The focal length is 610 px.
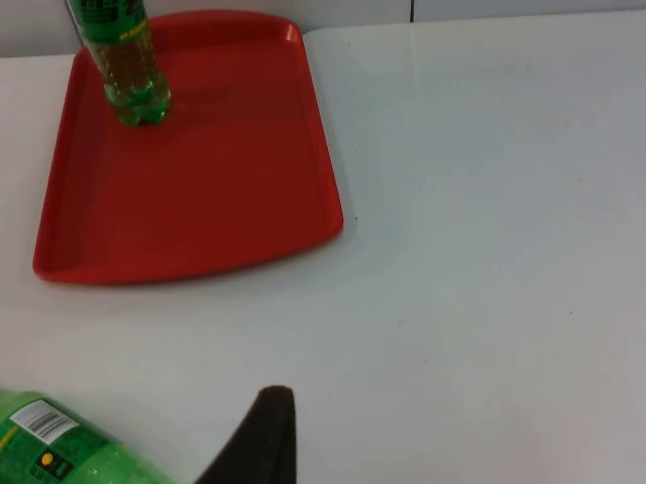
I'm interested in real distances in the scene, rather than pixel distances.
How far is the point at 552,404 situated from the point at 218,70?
489 mm

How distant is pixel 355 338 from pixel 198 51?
0.425 m

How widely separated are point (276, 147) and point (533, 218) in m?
0.245

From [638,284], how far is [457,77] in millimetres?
294

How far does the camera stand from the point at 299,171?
56.8cm

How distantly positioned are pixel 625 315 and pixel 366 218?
0.210m

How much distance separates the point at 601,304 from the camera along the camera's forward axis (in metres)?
0.455

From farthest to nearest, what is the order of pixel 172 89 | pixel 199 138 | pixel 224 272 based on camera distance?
pixel 172 89 > pixel 199 138 > pixel 224 272

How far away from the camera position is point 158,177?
0.575 meters

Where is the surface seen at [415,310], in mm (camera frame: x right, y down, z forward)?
(70, 38, 462)

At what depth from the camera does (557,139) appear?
1.881 feet

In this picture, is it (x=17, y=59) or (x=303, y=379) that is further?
(x=17, y=59)

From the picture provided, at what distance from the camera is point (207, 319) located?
0.470 meters

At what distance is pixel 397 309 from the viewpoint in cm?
46.4

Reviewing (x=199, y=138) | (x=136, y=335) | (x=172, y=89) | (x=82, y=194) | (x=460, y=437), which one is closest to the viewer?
(x=460, y=437)

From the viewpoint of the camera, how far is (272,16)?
2.289 feet

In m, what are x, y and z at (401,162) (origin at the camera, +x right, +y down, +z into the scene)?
(0.073, -0.090, 0.568)

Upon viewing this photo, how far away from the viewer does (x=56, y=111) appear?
0.655 meters

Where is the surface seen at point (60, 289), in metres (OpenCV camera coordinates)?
(-0.211, 0.024, 0.499)

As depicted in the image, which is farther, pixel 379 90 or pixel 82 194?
pixel 379 90

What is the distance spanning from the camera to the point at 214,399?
42.7 centimetres

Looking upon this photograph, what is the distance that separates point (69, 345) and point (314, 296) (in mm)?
187

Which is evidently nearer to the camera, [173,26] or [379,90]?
[379,90]
